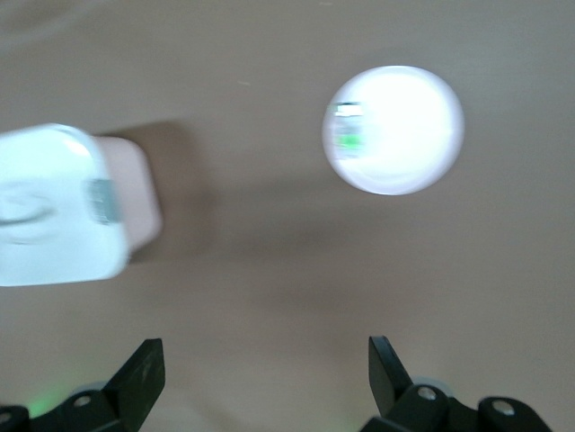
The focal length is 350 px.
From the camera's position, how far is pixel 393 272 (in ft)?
1.888

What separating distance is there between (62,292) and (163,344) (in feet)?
0.869

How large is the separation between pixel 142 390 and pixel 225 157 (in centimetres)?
50.2

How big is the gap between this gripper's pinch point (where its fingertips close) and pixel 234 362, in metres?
0.596

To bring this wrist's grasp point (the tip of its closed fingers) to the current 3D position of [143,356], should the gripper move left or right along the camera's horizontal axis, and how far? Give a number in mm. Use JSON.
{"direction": "left", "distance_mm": 50}

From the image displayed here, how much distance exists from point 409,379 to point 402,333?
0.526m

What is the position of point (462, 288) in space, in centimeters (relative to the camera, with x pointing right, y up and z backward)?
(27.7, -11.4, -55.4)

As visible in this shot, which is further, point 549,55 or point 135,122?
point 135,122

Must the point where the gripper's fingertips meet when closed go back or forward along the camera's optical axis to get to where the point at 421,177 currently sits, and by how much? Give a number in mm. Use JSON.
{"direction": "forward", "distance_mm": 357}

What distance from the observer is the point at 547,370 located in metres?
0.552

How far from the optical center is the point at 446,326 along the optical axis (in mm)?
576

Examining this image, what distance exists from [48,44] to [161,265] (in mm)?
453

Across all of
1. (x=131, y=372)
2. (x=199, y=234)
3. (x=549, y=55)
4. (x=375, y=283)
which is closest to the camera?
(x=131, y=372)

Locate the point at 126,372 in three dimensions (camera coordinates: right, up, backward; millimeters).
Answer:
(-59, -56, -125)

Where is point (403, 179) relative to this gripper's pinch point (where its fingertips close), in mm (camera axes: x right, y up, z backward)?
(185, 118, -366)

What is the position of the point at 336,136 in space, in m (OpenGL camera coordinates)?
(0.072, 0.124, -0.531)

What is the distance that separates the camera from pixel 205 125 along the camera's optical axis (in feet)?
1.945

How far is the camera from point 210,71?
22.35 inches

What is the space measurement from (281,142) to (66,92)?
42.5 cm

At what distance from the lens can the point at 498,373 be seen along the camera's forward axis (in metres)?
0.573

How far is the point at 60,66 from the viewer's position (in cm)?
63.1

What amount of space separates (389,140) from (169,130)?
37.5cm

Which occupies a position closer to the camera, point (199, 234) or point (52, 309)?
point (199, 234)

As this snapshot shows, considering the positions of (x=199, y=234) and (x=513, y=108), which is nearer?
(x=513, y=108)

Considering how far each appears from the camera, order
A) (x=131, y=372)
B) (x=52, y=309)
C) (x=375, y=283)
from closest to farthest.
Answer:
(x=131, y=372) < (x=375, y=283) < (x=52, y=309)

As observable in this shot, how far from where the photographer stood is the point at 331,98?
0.533 meters

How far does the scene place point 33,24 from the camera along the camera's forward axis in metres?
0.623
